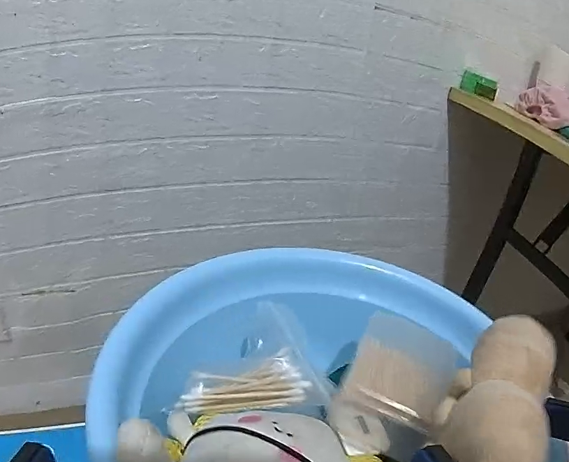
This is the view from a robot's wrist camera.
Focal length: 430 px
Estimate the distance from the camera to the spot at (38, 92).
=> In camera coordinates, the spot at (38, 92) has a depth of 0.473 meters.
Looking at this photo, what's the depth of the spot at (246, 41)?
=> Looking through the camera, the spot at (246, 41) is about 0.557 meters away.
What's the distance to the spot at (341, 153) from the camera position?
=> The distance between the lens and the spot at (341, 153) is 0.710 meters.
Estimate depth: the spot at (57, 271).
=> The spot at (57, 271) sits 0.605 meters from the camera.
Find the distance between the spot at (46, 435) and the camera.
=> Measured from the camera, the spot at (46, 435) is 0.228 meters away.
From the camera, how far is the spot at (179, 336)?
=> The depth of the spot at (179, 336) is 0.237 meters.
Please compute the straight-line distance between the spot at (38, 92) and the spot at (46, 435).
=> Measured point to point, the spot at (38, 92) and the spot at (46, 435) are 0.435 meters apart.
